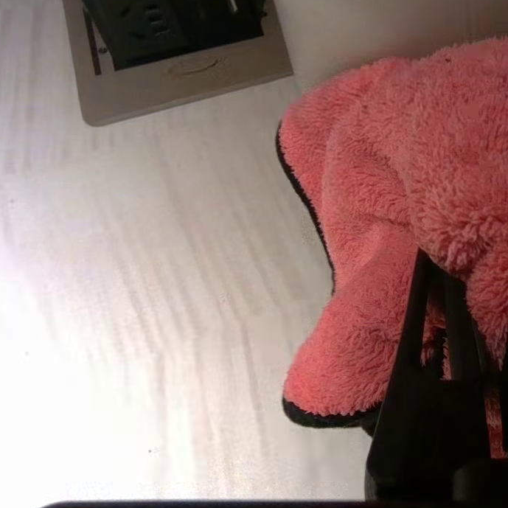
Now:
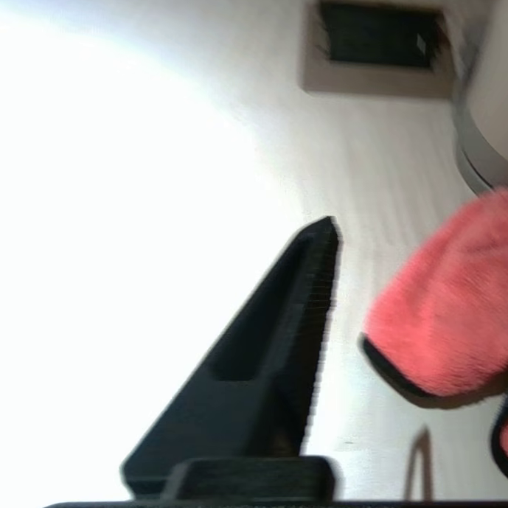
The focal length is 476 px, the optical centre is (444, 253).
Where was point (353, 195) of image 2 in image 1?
[194, 257]
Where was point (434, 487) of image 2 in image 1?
out of view
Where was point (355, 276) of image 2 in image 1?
[221, 378]
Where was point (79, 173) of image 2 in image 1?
out of view
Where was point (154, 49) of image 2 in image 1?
out of view
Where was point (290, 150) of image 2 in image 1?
[94, 221]
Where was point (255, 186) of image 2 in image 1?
[58, 292]
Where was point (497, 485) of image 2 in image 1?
out of view
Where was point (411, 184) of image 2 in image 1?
[267, 216]
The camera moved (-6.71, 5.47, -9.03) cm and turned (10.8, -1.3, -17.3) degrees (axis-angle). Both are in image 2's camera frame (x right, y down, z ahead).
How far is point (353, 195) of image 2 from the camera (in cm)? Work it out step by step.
Same point in image 1: (194, 257)
Lens distortion: small
Corrected for the turn = (194, 257) rotated by (-10.8, 1.3, 17.3) degrees = (203, 273)
Parallax in x = 203 − 353 = -150 px
Pixels from centre = 203 − 444 = -241 px
Depth = (focal length × move right − pixels from centre × move ahead) / parallax = (476 × (-6.71) − (-241) × (-9.03)) / (-150) = (-3193.96 − 2176.23) / (-150) = -5370.19 / (-150) = 35.8 cm
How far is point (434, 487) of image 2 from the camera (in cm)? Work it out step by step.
Same point in image 1: out of view, so can't triangulate
Estimated depth ≈ 25.7 cm
